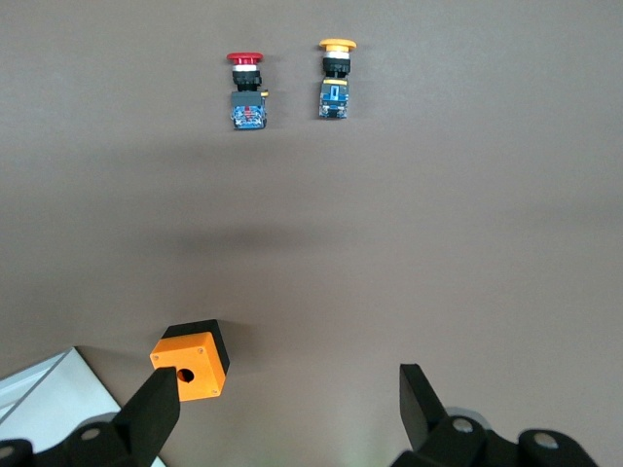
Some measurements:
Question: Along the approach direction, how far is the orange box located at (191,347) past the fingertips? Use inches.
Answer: ~11.3in

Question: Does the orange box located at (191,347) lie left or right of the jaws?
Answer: left

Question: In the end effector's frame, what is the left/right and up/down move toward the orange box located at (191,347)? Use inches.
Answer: left: 5.4in, down: 4.4in

